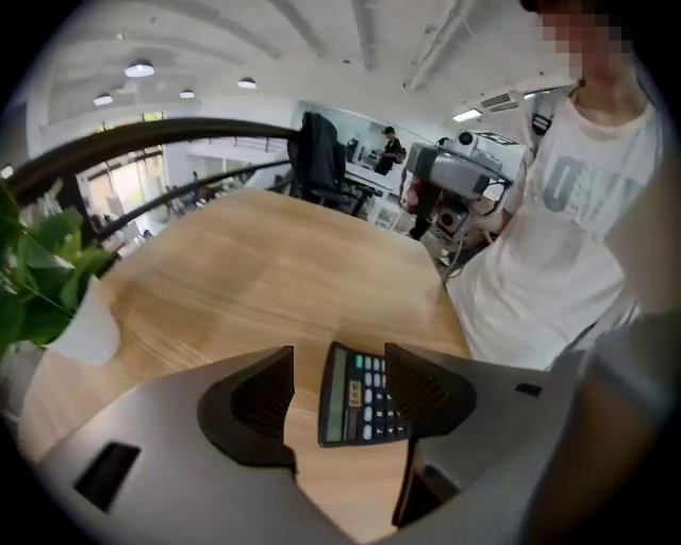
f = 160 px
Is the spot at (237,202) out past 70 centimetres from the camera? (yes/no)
no
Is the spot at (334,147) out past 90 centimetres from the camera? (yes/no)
yes
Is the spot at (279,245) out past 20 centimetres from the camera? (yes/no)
yes
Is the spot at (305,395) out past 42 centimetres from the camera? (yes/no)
no
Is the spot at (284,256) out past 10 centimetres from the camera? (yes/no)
yes
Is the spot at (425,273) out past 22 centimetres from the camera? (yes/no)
yes
